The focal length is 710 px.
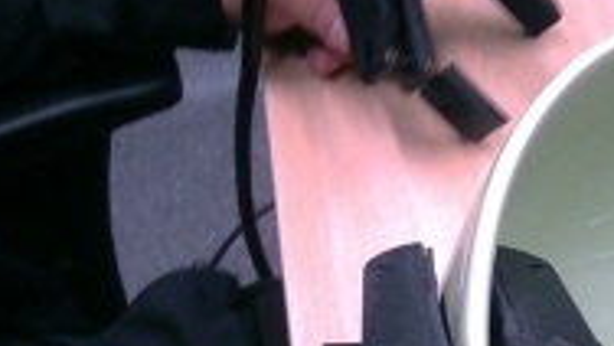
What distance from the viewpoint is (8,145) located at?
0.405 meters

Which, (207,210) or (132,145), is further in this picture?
(132,145)

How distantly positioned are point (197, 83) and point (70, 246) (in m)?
1.108

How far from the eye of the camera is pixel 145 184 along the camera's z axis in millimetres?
1375

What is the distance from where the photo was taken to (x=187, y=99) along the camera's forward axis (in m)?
1.538

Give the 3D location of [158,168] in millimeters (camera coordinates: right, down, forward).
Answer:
(-275, -5, 1399)

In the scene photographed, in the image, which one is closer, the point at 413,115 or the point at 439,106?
the point at 439,106

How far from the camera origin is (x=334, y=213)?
32.9 centimetres

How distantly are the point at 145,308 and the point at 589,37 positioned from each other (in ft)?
0.942

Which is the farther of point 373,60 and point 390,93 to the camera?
point 390,93

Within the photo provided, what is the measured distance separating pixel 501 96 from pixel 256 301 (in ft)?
0.572

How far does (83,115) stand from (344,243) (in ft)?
0.592

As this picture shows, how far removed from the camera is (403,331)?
79mm

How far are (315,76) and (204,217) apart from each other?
897 millimetres

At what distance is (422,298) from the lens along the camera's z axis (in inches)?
3.45

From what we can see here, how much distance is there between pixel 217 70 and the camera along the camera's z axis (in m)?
1.597

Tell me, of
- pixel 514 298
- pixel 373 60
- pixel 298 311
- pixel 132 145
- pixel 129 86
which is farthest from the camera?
pixel 132 145

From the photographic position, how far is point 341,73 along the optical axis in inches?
15.97

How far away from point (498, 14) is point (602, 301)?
29.3cm

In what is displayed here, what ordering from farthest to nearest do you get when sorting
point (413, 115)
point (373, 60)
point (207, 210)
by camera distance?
point (207, 210), point (413, 115), point (373, 60)

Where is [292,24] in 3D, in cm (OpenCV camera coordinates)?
(-0.6, -7.8, 39.2)

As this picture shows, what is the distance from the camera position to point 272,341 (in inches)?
13.88

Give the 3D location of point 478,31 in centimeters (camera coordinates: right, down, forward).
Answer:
(10.1, -8.3, 41.7)
